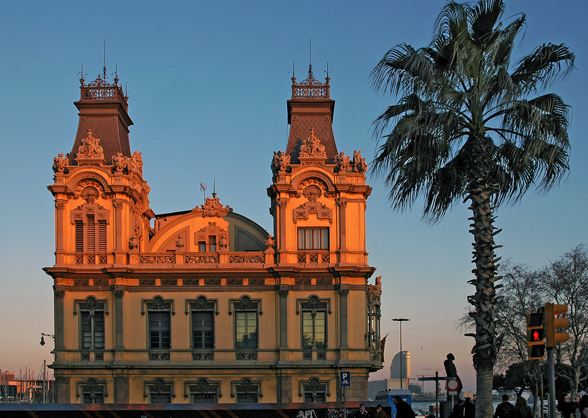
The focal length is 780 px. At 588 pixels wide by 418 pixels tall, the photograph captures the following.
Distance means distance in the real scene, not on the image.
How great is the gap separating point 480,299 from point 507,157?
13.5 feet

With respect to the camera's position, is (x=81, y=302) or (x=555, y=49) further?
(x=81, y=302)

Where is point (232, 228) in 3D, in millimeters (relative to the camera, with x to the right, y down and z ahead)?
(-3726, 1173, 46969)

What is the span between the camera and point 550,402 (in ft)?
50.9

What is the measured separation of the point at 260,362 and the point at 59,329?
37.9ft

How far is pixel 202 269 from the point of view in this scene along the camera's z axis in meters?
44.1

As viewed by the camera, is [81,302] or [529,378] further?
[529,378]

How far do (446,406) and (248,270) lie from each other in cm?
2149

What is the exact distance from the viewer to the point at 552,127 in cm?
1978

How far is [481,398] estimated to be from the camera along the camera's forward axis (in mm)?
19156

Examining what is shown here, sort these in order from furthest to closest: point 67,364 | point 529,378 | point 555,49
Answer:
point 529,378 > point 67,364 > point 555,49

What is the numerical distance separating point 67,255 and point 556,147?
3204 centimetres

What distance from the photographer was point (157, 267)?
4450 cm

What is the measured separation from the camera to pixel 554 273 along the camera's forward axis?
49.1 m

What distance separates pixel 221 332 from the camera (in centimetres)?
4406

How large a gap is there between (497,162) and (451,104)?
217 centimetres

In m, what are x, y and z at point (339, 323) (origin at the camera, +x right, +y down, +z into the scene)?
(2.56, 6.45, 43.72)

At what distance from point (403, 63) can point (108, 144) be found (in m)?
30.3

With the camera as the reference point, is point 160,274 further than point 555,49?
Yes

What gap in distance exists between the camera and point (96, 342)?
44.1 m

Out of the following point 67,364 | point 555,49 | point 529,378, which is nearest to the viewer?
point 555,49

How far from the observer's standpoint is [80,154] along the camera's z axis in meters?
45.4

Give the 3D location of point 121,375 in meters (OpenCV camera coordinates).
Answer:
(-9.60, 9.28, 43.22)
